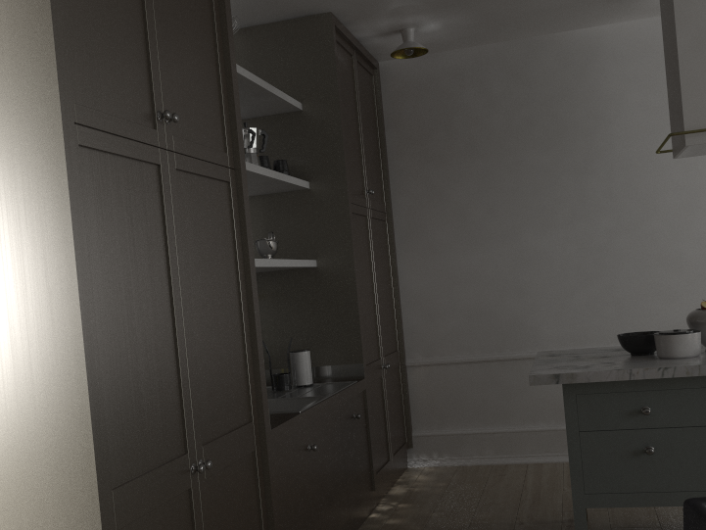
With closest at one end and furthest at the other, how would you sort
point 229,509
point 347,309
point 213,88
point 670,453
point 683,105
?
point 229,509 → point 213,88 → point 670,453 → point 683,105 → point 347,309

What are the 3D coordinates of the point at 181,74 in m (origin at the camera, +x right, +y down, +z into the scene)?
(-0.48, -0.53, 2.45)

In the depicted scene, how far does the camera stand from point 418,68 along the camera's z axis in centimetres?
508

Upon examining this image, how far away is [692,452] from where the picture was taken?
2.96 metres

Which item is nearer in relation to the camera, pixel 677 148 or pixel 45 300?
pixel 45 300

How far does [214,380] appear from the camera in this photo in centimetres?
245

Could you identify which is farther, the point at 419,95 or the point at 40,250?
the point at 419,95

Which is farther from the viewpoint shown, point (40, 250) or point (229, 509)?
point (229, 509)

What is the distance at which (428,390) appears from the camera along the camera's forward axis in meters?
5.06

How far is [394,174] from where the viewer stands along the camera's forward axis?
16.8ft

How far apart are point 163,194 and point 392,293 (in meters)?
2.89

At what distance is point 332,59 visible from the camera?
4.11m

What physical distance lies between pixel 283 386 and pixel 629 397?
1.49m

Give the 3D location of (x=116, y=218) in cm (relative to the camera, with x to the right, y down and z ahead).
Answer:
(-55, -11, 200)

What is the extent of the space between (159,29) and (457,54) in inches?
117

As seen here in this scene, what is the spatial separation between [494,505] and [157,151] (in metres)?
2.58

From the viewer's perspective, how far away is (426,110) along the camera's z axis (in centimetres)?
507

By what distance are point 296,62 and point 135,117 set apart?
210cm

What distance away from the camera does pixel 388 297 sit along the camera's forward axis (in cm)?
491

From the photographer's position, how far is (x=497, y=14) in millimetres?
4430

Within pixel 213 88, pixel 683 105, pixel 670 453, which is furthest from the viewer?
pixel 683 105

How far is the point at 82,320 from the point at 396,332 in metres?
3.35

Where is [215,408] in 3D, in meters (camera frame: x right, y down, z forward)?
(-0.39, 0.41, 2.44)
